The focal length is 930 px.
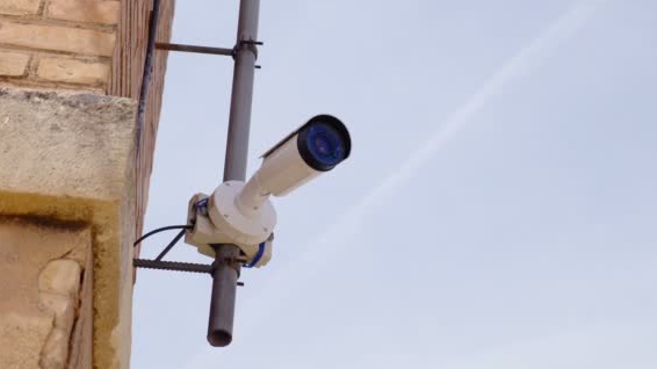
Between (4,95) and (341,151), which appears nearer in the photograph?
(4,95)

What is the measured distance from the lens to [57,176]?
1.40 meters

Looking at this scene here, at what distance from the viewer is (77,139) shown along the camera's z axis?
4.69 ft

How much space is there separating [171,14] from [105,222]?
1.54 m

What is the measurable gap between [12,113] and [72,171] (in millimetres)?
143

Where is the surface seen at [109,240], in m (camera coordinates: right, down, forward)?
(-0.34, 0.09, 1.46)

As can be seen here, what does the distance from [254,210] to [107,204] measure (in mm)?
856

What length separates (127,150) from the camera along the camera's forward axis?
1.43m

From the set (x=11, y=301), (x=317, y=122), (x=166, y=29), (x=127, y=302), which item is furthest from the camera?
(x=166, y=29)

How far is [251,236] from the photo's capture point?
7.43 feet

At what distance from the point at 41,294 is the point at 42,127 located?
26 cm

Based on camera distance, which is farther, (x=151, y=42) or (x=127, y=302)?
(x=151, y=42)

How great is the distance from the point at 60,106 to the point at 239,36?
4.54ft

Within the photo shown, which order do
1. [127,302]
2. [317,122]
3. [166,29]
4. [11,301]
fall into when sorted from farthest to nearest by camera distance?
1. [166,29]
2. [317,122]
3. [127,302]
4. [11,301]

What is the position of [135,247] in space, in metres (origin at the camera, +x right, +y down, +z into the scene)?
(-0.49, 0.16, 2.36)

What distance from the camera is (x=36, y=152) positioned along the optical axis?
4.64ft

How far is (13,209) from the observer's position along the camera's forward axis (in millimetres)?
1420

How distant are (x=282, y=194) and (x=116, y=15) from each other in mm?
635

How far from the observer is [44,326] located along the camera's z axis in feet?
4.42

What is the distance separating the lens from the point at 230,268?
7.36 ft

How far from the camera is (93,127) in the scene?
1443 millimetres

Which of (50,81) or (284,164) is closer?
(50,81)

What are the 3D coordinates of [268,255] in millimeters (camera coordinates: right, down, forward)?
(-151, 181, 2353)
